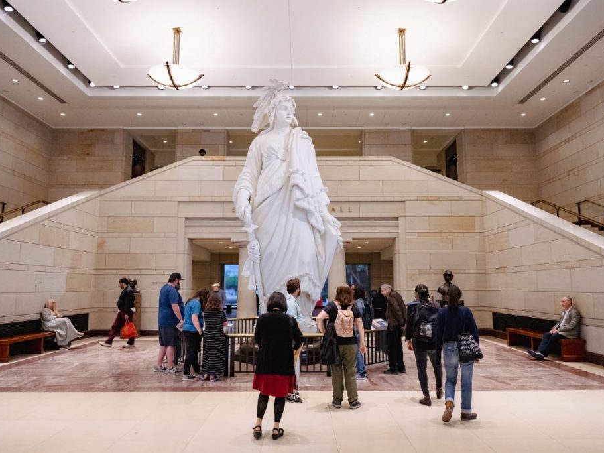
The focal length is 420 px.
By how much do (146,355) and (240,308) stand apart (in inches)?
150

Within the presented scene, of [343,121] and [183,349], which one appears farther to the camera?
[343,121]

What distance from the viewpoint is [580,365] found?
707 centimetres

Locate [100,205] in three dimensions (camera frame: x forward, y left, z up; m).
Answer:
(12.65, 6.08, 0.62)

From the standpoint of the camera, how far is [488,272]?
12319 mm

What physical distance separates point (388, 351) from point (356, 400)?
7.15ft

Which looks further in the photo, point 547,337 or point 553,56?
point 553,56

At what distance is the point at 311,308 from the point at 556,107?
1370cm

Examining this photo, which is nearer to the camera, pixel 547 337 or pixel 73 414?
pixel 73 414

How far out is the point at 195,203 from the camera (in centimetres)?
1276

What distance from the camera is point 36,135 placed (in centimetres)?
1596

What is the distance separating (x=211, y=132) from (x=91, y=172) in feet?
16.6

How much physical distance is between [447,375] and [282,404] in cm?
173

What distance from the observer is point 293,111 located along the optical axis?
6680 mm

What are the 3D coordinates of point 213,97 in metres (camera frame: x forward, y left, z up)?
(14.58, 3.10, 4.52)

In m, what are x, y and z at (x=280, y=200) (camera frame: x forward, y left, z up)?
(6.07, 0.31, 0.38)

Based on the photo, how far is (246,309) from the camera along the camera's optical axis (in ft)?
39.4

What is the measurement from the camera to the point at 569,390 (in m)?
5.38

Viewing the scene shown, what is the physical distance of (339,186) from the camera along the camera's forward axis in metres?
12.7

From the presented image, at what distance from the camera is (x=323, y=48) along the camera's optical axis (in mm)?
12138

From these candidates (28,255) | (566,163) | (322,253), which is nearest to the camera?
(322,253)

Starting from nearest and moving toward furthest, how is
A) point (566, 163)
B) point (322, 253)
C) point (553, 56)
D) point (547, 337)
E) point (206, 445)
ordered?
point (206, 445), point (322, 253), point (547, 337), point (553, 56), point (566, 163)

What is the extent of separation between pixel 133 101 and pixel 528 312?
46.2ft
